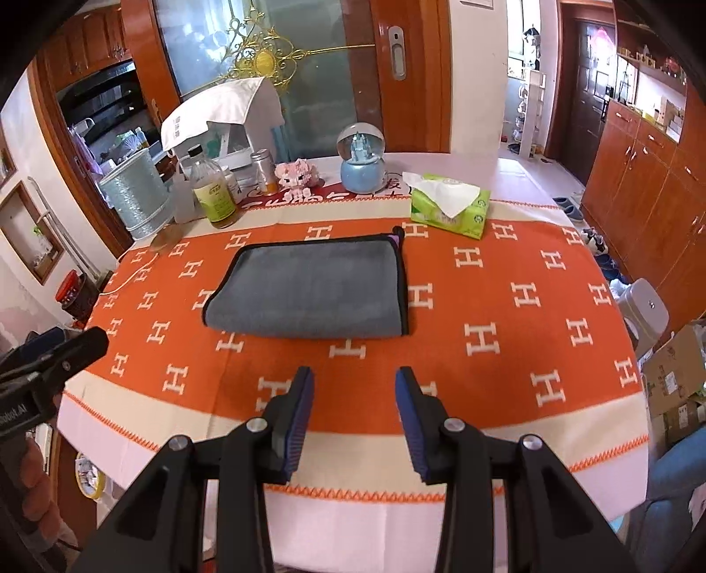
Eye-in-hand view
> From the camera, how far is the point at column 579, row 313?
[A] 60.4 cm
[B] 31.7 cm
[B] 31.7 cm
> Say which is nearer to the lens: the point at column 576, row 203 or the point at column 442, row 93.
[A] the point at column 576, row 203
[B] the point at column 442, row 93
[B] the point at column 442, row 93
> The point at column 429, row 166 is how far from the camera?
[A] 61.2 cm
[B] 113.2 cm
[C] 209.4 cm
[A] 61.2 cm
